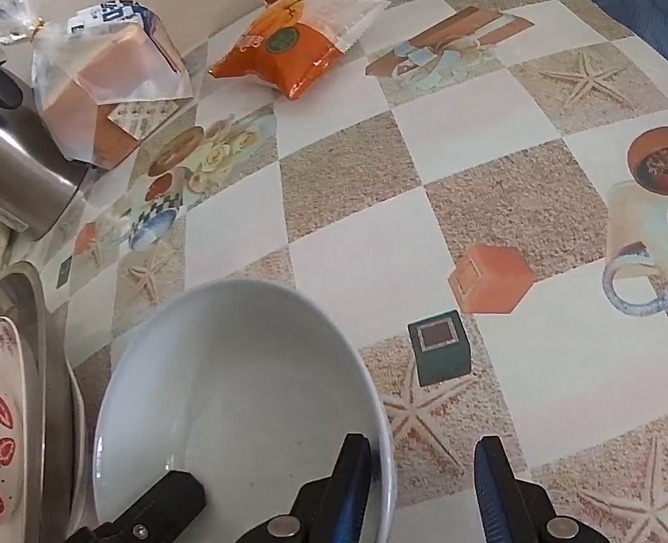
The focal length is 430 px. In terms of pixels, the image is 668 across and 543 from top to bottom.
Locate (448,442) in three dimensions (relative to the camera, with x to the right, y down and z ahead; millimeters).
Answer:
(37, 57, 129)

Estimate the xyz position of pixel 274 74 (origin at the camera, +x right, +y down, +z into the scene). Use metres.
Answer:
(-0.041, -0.120, 0.239)

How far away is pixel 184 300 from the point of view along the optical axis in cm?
13.9

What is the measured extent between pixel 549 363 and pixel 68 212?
1.367 feet

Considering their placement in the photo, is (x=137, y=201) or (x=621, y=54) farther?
(x=137, y=201)

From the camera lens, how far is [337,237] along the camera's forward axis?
18.7 centimetres

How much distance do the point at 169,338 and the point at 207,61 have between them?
312 millimetres

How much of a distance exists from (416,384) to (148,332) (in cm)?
9.8

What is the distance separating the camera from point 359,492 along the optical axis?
0.089m

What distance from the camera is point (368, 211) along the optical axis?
0.187 metres

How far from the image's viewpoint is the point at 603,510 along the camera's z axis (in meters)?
0.096

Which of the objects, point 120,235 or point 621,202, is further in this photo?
point 120,235

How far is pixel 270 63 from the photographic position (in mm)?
237

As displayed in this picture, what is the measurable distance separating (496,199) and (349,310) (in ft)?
0.245

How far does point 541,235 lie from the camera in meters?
0.147

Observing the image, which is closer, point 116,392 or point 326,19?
point 116,392

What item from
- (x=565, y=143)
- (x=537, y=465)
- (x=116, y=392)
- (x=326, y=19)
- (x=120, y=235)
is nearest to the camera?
(x=537, y=465)

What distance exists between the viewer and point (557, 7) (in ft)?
0.678

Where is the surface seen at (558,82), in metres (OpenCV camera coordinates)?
(0.105, -0.099, 0.177)

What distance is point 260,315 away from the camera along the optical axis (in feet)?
0.444

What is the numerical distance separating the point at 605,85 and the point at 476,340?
5.77 inches

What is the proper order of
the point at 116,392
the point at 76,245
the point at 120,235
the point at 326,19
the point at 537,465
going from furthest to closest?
the point at 76,245 → the point at 120,235 → the point at 326,19 → the point at 116,392 → the point at 537,465

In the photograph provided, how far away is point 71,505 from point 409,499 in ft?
0.547
